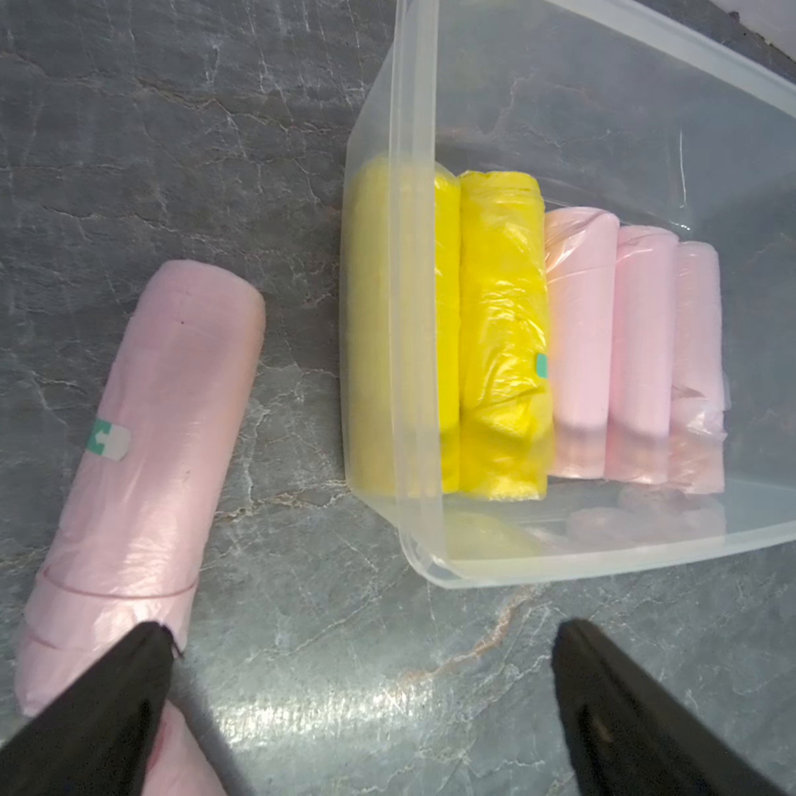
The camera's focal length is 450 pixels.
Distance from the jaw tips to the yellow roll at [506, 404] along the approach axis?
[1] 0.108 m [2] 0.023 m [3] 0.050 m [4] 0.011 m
[1]

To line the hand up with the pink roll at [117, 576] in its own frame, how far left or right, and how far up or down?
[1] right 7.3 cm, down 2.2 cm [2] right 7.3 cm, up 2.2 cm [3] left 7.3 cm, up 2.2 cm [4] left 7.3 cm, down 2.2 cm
[4]

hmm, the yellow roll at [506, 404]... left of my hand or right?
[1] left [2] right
[2]

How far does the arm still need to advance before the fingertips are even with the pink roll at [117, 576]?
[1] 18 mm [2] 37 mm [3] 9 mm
[2]

